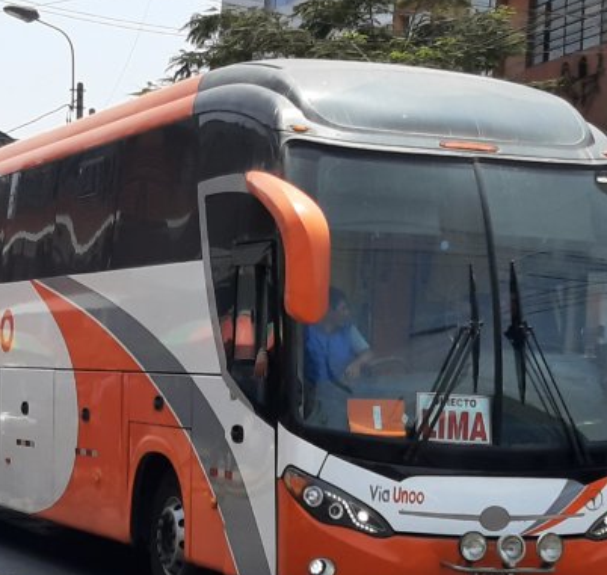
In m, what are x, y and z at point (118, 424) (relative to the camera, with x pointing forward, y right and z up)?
(12.90, -1.36, -1.01)

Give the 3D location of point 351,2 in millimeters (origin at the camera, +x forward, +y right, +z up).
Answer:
(24821, 676, 4050)

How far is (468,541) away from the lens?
9.99 m

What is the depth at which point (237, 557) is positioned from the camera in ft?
34.9

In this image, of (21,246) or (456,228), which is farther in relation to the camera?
(21,246)

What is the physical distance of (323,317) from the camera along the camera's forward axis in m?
9.98

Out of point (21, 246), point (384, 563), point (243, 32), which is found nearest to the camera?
point (384, 563)

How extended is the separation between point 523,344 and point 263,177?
5.99 ft

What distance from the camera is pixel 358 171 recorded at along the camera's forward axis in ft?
34.1

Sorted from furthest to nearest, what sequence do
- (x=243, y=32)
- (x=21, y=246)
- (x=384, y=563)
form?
(x=243, y=32) → (x=21, y=246) → (x=384, y=563)

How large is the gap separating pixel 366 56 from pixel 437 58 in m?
0.96

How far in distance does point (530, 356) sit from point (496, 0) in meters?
20.2

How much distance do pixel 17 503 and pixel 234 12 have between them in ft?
41.2

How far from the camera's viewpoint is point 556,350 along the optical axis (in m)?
10.4

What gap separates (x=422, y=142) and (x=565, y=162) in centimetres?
96

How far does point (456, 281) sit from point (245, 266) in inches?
52.1

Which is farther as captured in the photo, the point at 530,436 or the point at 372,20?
the point at 372,20

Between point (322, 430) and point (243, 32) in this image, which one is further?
point (243, 32)

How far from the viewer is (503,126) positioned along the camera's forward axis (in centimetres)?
1096

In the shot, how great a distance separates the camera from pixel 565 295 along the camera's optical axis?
1050cm

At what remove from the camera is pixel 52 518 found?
14506mm

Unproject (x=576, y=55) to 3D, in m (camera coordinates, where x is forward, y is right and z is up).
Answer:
(27.32, 4.25, 3.63)

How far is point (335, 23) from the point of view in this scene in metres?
25.0
